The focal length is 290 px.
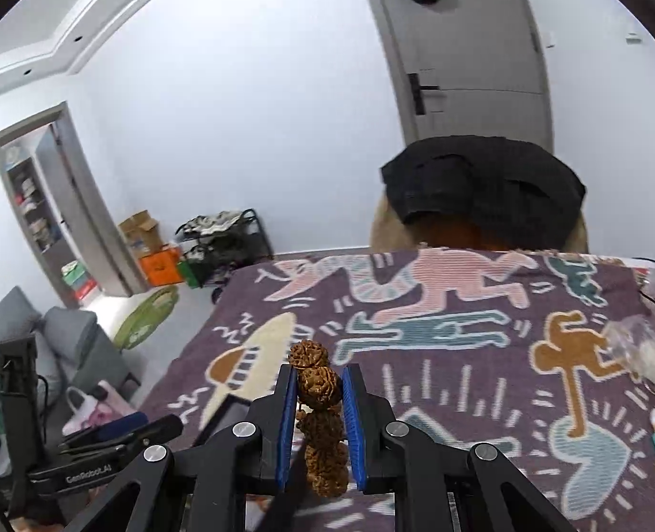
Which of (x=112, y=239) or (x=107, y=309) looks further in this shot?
(x=107, y=309)

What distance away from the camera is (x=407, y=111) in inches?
54.78

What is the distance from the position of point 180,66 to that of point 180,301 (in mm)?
1761

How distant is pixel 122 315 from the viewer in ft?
7.262

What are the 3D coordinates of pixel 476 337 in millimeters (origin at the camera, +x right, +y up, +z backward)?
(189, -85, -330)

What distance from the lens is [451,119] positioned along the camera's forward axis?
4.415ft

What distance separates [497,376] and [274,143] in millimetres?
1707

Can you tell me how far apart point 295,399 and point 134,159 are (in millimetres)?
2525

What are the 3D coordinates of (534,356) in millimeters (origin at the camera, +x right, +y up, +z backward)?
(251, -100, -278)

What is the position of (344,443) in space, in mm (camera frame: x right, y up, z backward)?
(8, -78, -113)

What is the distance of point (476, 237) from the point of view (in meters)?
0.613

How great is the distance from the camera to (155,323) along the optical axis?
193.3 centimetres

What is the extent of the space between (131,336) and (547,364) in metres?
2.432

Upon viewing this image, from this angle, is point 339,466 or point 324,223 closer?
point 339,466

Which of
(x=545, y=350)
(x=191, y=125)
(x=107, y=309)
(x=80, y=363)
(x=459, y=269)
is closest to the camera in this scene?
(x=545, y=350)

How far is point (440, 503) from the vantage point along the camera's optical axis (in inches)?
1.77

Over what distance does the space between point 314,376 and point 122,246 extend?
285.3cm

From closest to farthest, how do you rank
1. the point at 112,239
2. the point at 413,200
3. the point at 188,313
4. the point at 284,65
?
the point at 413,200, the point at 284,65, the point at 188,313, the point at 112,239

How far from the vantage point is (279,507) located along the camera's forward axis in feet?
0.578

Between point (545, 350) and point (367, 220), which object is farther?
point (367, 220)

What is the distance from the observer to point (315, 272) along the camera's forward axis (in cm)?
52.6

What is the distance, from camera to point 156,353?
1625 millimetres

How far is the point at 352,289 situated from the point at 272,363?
0.585 ft
